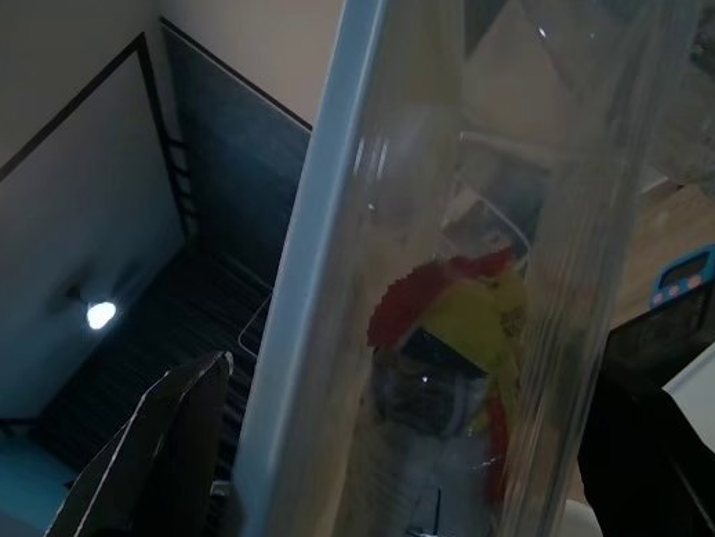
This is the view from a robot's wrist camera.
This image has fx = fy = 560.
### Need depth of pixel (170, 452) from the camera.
2.9 inches

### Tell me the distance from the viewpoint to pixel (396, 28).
3.6 inches

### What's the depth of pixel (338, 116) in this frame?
3.4 inches

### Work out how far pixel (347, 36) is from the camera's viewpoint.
3.4 inches

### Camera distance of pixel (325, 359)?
3.4 inches

